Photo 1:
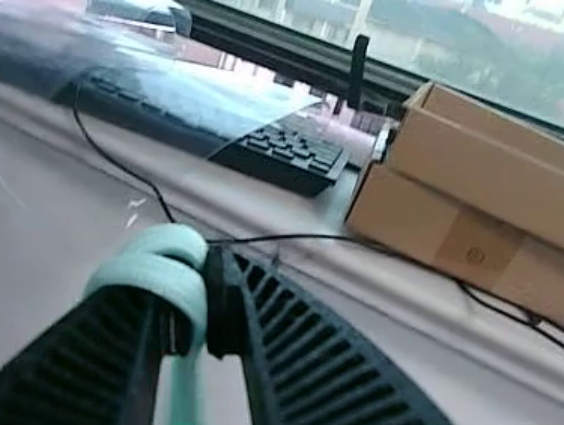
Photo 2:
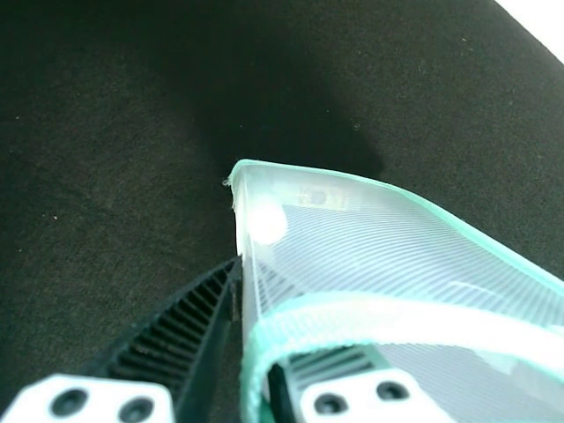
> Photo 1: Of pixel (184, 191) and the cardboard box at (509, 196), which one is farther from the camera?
Pixel (184, 191).
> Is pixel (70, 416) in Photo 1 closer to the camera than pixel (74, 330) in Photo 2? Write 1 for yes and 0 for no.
1
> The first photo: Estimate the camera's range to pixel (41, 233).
51.8 centimeters.
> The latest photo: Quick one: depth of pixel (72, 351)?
23.6 centimeters.
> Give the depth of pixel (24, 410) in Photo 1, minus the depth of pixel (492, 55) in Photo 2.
-14.8 centimeters.
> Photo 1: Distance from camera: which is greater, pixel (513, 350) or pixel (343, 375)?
Pixel (513, 350).
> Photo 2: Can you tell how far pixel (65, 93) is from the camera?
20.8 centimeters.
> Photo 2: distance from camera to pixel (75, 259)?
22.6 centimeters.
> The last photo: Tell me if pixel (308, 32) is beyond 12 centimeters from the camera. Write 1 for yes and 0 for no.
1
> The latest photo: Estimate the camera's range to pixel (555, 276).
27.5 centimeters.
